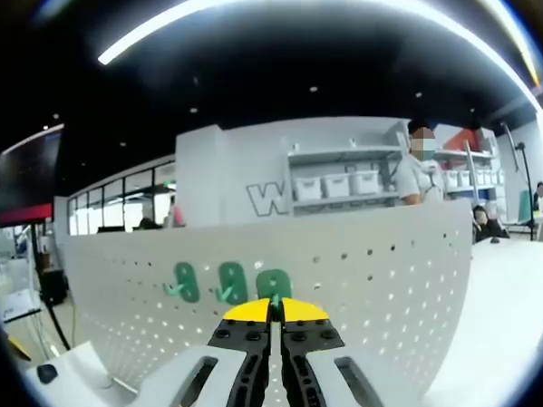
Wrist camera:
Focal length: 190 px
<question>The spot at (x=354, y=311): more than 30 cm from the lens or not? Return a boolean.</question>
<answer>false</answer>
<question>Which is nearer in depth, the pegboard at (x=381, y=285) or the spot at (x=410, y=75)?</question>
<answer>The nearer one is the pegboard at (x=381, y=285).</answer>
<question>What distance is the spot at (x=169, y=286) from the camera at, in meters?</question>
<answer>0.175 m.</answer>
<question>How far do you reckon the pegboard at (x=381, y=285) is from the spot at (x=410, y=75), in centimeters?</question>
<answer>Roughly 298.5 cm.</answer>
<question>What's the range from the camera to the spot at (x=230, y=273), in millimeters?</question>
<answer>Maybe 169 mm.</answer>
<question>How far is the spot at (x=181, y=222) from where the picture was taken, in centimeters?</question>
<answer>Depth: 259.9 cm.</answer>
